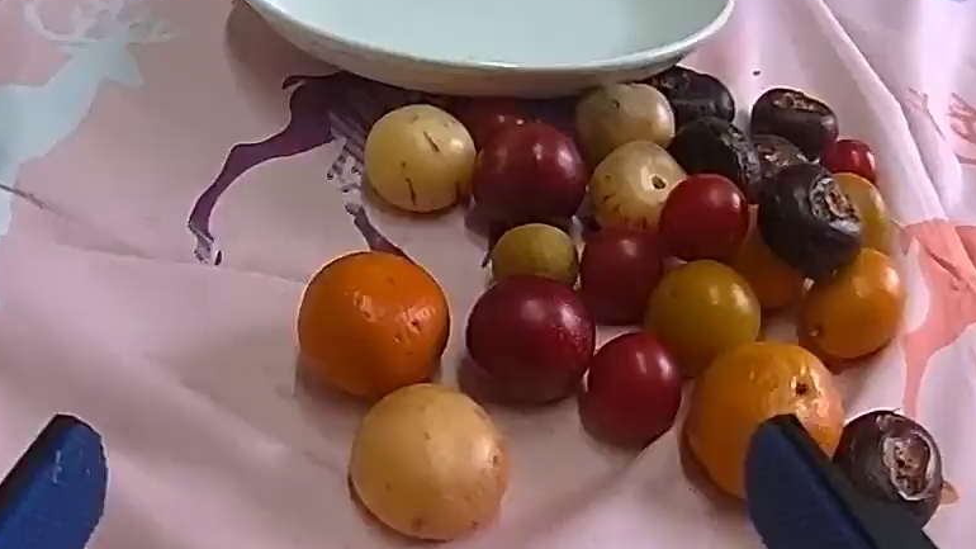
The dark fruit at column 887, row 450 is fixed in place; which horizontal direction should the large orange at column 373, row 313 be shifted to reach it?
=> Right.
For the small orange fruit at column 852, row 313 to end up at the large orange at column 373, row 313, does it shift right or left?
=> Left.
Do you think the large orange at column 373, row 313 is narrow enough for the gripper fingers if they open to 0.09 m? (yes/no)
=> Yes.
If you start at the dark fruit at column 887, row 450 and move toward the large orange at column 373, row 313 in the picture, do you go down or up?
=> Up.
